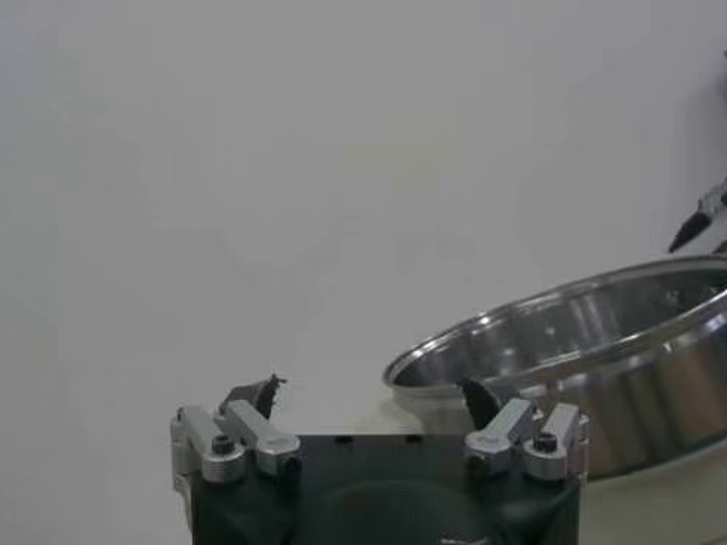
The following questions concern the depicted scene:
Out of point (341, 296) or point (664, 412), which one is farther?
point (341, 296)

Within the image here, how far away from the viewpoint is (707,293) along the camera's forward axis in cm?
42.6

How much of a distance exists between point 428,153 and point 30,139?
578mm

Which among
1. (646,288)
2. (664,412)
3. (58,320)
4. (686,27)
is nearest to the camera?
(664,412)

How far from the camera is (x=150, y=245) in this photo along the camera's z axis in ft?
2.223

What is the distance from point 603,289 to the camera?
1.660 ft

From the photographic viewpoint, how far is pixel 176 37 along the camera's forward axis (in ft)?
2.310

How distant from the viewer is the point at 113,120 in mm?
674

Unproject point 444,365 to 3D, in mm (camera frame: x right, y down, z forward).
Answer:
(83, 96, 507)

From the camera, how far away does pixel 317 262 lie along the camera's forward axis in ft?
2.407

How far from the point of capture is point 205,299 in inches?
27.18

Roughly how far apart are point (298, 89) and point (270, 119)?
2.57 inches

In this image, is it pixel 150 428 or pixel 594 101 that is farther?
pixel 594 101

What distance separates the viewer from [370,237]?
2.485 ft

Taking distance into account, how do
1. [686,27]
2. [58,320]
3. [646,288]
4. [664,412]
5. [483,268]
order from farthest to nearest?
[686,27] → [483,268] → [58,320] → [646,288] → [664,412]

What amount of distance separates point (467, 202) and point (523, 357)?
34.6 centimetres

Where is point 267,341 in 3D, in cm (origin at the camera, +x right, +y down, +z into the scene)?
(-14.1, 10.1, 70.7)

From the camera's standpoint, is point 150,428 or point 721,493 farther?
point 150,428

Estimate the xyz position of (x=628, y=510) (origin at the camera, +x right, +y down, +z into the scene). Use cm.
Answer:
(15.6, 14.0, 29.1)

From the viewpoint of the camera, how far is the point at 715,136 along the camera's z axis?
0.965 m

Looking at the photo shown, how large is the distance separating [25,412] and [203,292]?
28.2cm

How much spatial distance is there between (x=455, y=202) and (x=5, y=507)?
774 millimetres

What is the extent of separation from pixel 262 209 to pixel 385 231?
0.191m
